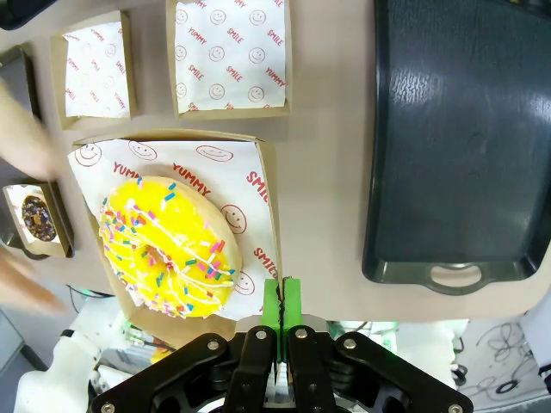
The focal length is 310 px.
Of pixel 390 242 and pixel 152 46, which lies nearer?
pixel 152 46

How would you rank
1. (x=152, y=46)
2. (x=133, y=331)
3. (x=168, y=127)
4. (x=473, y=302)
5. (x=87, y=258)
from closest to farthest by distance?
(x=152, y=46) < (x=168, y=127) < (x=473, y=302) < (x=87, y=258) < (x=133, y=331)

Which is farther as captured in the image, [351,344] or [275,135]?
[275,135]

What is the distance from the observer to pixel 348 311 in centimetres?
46.4

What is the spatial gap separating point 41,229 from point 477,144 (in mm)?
686

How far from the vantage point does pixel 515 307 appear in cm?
42.2

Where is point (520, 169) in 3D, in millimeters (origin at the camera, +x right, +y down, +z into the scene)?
(308, -56, 314)

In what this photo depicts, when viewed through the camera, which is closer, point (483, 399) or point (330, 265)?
point (330, 265)

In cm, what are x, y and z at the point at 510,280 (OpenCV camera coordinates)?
(34.2, 10.0, 36.6)

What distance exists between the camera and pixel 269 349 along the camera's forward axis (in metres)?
0.092

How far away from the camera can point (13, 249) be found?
55.9 centimetres

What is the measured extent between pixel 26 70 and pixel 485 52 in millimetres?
620

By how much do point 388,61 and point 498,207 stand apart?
0.238m

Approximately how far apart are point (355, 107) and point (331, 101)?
0.090ft

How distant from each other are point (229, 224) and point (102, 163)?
73 millimetres

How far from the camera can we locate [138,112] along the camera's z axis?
0.359 metres

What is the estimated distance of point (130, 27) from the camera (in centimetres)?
30.5

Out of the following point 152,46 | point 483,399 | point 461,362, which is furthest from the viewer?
point 483,399

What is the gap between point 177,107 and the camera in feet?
1.079

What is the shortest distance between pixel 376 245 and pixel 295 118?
193mm

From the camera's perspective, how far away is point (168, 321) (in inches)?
7.71

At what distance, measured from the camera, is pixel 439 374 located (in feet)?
1.668

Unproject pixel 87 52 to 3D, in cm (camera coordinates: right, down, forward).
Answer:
(-25.8, -21.7, 32.4)
